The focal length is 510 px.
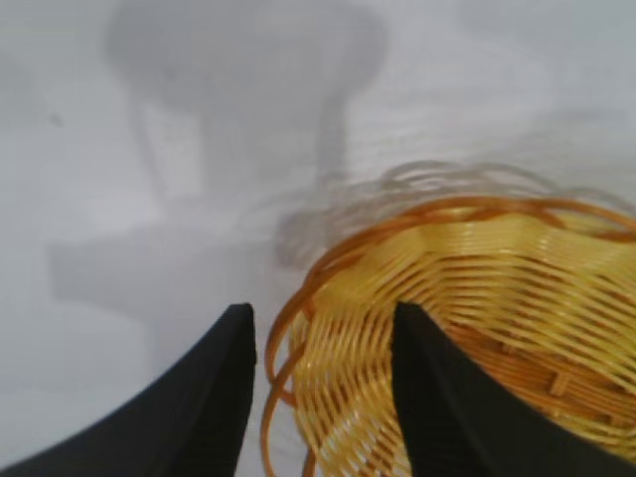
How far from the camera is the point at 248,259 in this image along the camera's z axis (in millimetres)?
197

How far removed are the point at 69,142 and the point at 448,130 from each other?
0.457 ft

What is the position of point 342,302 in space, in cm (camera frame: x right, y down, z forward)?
(0.7, 2.9, 19.5)

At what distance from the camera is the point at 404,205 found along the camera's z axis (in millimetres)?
192

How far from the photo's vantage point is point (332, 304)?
0.20 metres

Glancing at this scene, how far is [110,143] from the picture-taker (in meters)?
0.19

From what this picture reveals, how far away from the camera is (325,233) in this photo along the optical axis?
19.5cm

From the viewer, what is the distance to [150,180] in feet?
0.63

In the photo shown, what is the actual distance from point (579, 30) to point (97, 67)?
169 millimetres

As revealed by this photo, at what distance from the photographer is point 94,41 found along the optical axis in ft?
0.60

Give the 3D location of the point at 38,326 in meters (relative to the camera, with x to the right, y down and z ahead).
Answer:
(-0.114, 0.040, 0.206)

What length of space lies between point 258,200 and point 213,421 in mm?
117

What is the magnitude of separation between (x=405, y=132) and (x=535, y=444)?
0.437 feet

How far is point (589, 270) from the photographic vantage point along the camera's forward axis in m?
0.19

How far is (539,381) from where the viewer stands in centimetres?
19.8

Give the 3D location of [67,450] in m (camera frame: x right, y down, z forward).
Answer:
(-0.033, 0.029, 0.066)

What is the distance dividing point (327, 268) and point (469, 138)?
0.07 metres

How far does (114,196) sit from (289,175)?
67 mm
